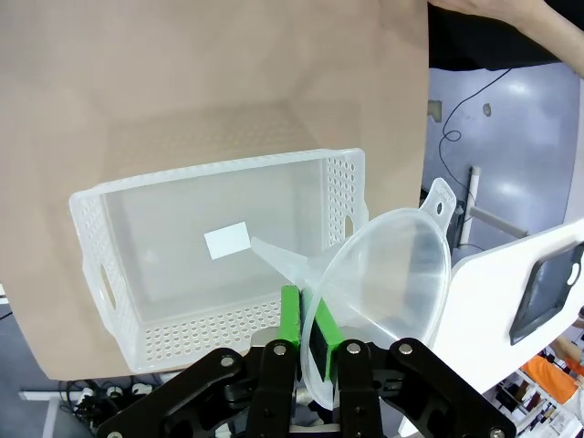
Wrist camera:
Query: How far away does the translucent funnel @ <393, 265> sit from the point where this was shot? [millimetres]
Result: About 181 millimetres
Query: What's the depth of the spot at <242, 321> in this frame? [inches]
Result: About 15.6 inches
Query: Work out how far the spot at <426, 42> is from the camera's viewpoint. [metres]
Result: About 0.388 metres
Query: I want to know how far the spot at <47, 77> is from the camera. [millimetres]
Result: About 250 millimetres
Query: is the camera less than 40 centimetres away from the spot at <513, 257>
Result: Nope
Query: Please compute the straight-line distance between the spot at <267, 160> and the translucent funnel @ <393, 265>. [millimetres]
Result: About 163 millimetres
